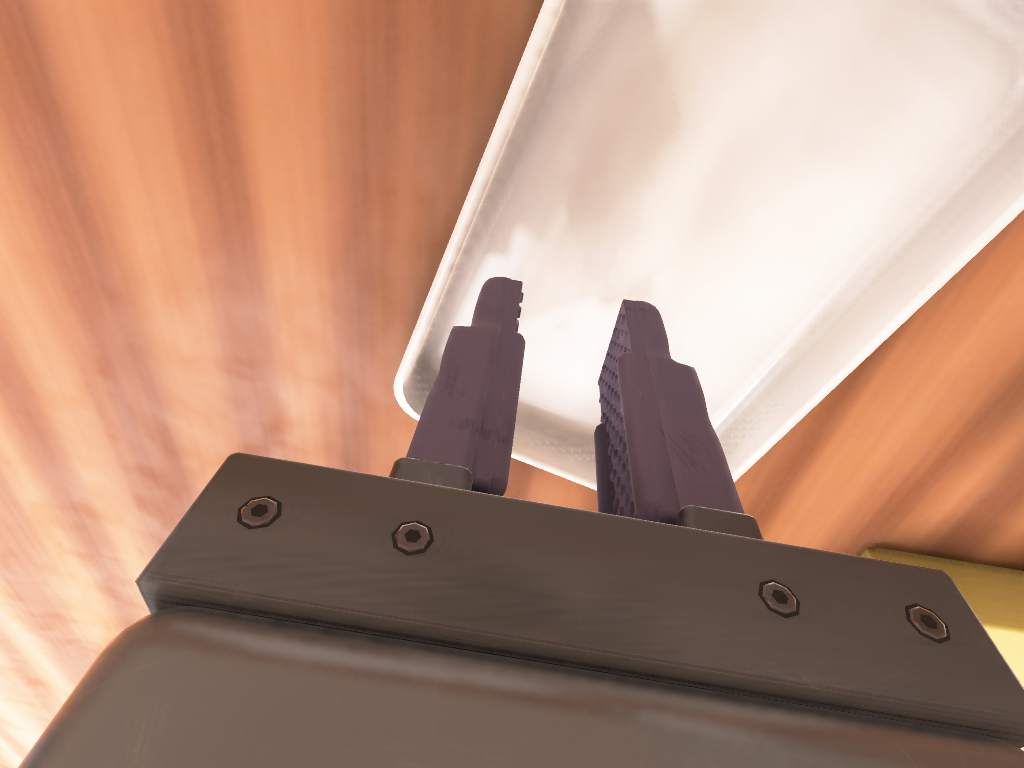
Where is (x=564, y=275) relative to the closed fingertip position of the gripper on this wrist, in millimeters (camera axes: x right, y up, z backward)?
(3, 22, -28)

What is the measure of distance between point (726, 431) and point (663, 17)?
0.141m

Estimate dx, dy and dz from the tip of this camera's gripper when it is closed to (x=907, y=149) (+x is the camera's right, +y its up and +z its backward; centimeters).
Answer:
(9.7, 5.1, 0.3)

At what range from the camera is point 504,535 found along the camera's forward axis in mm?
63

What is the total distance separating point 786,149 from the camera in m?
0.152

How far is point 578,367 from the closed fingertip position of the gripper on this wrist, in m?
0.052

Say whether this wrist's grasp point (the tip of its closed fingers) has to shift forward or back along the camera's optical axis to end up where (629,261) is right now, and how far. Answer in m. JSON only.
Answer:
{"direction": "forward", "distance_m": 0.024}

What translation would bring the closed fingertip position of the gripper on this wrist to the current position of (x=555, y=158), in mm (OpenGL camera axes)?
(-2, 53, -7)

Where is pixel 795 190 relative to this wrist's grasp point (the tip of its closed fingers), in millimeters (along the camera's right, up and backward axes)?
(70, 43, -6)

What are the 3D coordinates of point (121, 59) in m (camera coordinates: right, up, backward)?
(-0.115, 0.096, -0.157)

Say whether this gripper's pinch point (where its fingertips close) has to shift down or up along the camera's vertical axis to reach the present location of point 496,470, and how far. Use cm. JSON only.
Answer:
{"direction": "down", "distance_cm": 2.9}

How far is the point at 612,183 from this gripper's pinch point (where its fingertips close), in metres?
0.050

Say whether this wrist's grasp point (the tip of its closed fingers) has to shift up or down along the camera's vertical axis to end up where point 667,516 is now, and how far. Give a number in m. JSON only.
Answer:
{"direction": "down", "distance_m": 0.036}

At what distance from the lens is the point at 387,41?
14.8 cm

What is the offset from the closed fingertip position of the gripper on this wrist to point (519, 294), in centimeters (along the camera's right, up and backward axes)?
(-1.3, 0.8, 1.6)

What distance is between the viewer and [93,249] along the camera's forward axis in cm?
19.5

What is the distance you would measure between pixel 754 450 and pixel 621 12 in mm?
143

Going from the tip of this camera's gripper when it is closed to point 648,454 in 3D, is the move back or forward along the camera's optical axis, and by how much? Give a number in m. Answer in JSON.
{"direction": "back", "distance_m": 0.057}

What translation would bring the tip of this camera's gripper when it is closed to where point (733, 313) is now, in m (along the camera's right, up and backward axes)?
(0.062, 0.010, -0.031)

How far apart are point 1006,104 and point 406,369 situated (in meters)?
0.185
